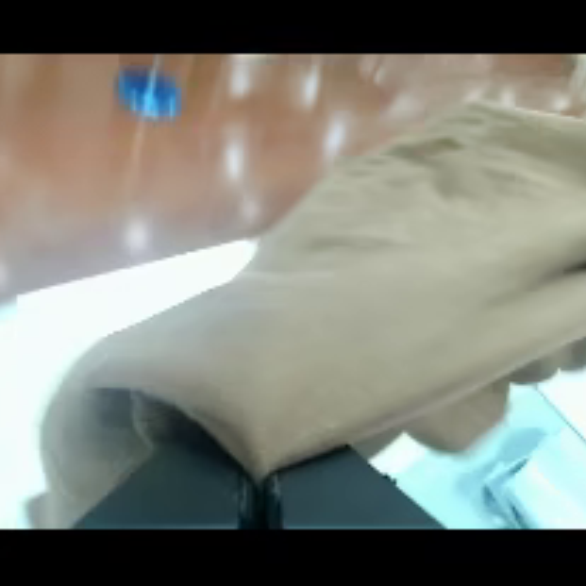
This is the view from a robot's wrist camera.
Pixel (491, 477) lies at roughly eighty centimetres from the camera.
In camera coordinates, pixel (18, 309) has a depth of seventy-six centimetres.
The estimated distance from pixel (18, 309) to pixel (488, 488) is fifty-eight centimetres.
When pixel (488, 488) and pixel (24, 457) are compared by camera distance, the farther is pixel (488, 488).
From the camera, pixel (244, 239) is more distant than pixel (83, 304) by eighteen centimetres.
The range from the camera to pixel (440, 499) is seventy-six centimetres.
